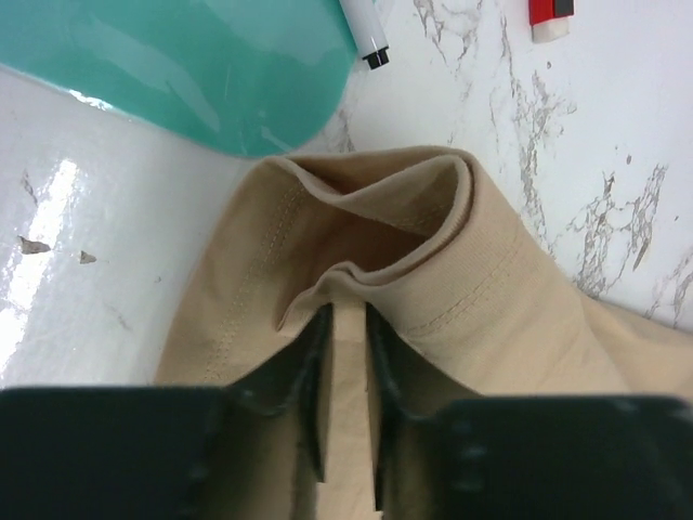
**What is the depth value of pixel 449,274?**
11.6 cm

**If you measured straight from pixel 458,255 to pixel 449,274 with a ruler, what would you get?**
0.6 cm

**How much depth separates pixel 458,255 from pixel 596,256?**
11.7 cm

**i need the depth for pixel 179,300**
14.2 cm

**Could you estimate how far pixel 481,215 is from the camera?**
11.8 cm

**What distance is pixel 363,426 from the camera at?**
18.7 cm

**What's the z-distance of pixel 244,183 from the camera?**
13.7 cm

